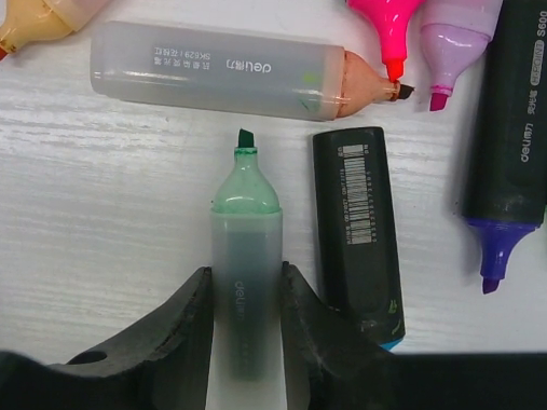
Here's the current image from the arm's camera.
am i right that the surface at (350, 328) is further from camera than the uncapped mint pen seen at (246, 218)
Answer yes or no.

No.

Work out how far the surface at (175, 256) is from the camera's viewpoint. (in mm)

150 mm.

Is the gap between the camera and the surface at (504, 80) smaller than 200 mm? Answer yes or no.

Yes.

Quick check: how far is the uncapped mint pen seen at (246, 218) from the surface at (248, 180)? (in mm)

12 mm.

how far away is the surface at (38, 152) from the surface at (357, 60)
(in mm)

110 mm.

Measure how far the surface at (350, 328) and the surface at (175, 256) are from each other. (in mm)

79 mm.

